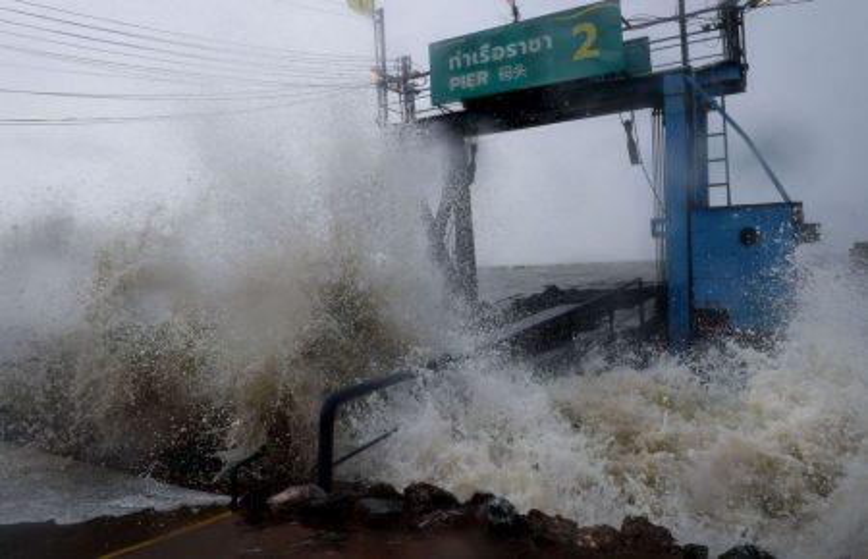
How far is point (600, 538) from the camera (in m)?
3.910
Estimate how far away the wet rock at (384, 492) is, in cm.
472.5
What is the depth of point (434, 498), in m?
4.543
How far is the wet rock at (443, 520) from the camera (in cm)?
425.0
